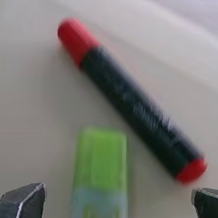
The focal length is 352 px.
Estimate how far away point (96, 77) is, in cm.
19.1
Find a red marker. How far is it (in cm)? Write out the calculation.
Position in the image: (133, 109)
Opposite edges: (117, 111), (141, 90)
Size in pixels = √((141 − 117)² + (111 − 90)²) = 32 px
Physical size ≈ 1.7 cm
Distance = focal length × physical size / size in pixels = 352 × 1.7 / 32 = 18.7 cm
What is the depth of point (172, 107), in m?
0.193
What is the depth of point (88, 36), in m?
0.197
